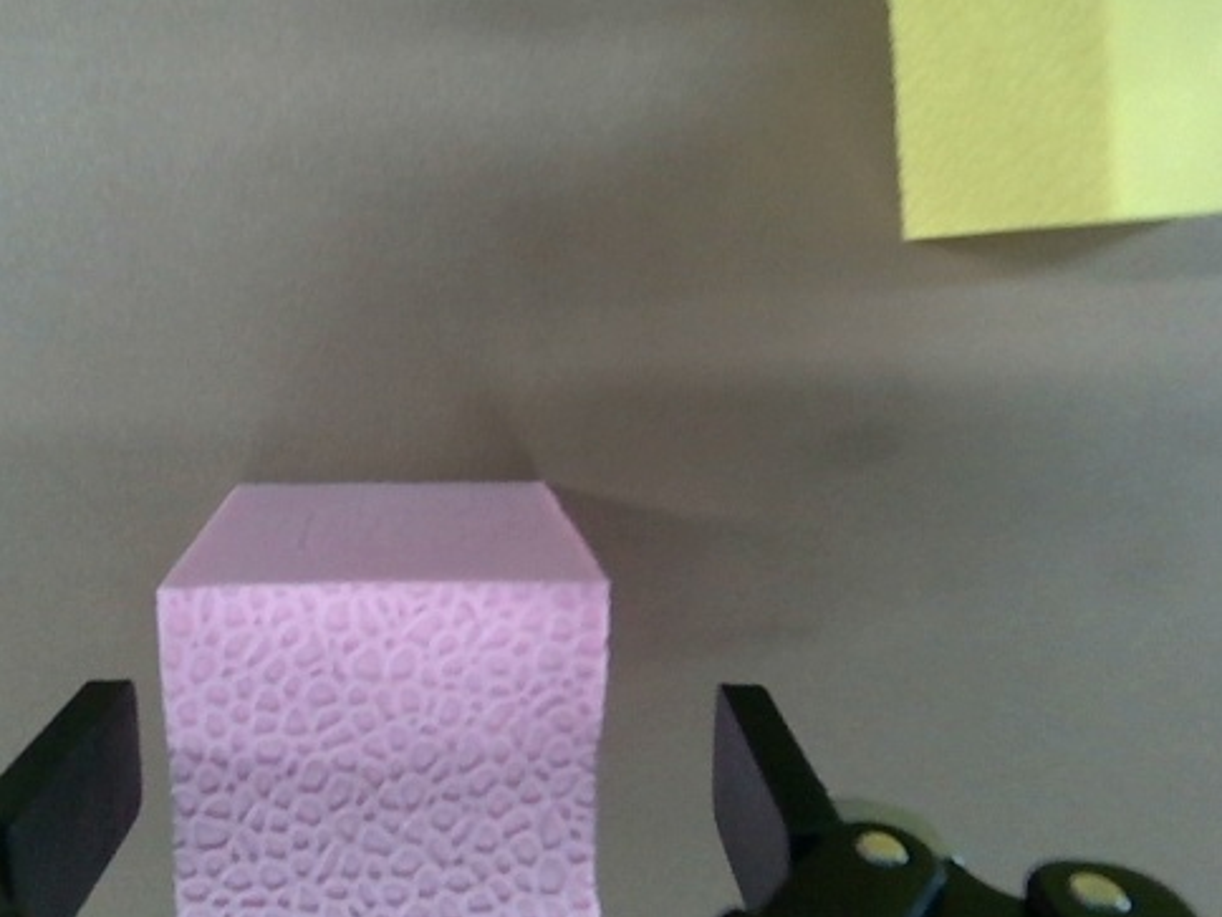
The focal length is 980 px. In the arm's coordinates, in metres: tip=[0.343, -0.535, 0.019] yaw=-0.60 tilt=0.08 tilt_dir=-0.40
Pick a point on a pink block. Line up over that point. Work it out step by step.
Pink block: pixel (382, 728)
Going straight down, the gripper lands at: (426, 739)
Error right in the picture ≈ -0.006 m
Error up in the picture ≈ 0.019 m
Picture right, in the arm's axes = (cos(yaw), sin(yaw)) = (cos(-0.60), sin(-0.60)) = (0.825, -0.565)
Picture up, in the arm's axes = (-sin(yaw), cos(yaw)) = (0.565, 0.825)
Move = error right × picture right + error up × picture up = -0.006 × (0.825, -0.565) + 0.019 × (0.565, 0.825) = (0.006, 0.019) m
New position = tip + move = (0.343, -0.535) + (0.006, 0.019) = (0.349, -0.516) m
Length of the move = √(0.006² + 0.019²) = 0.01992 m
Lined up to begin with (within 0.02 m)? 0.01992 < 0.02, so yes
